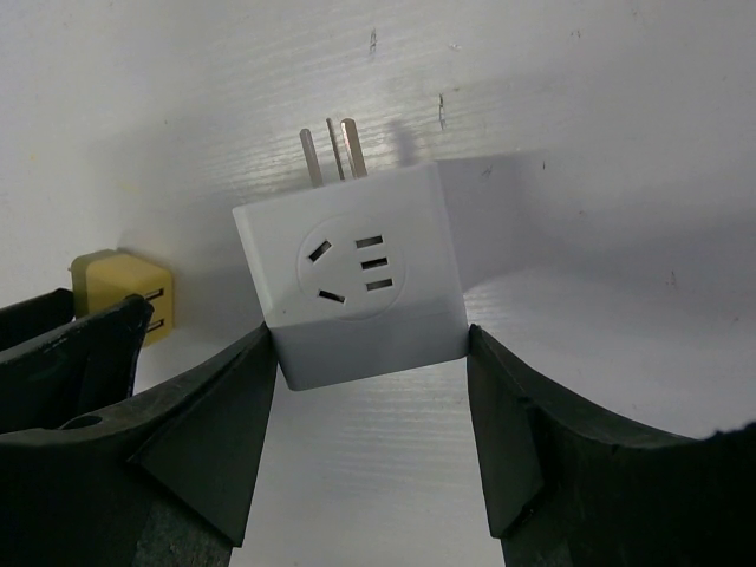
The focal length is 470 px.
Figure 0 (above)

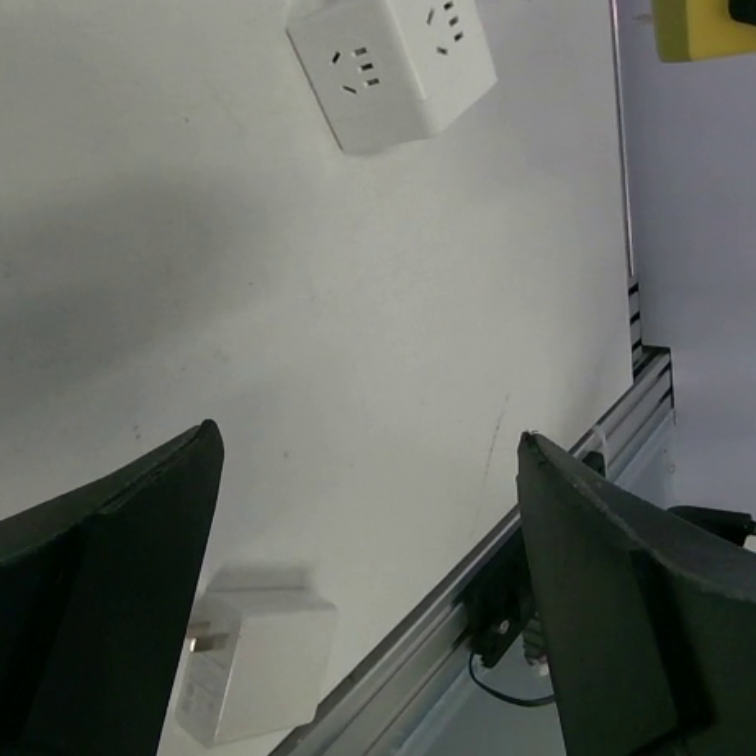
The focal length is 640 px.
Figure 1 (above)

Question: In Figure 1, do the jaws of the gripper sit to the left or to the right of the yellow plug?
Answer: left

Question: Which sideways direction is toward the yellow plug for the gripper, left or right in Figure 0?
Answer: left

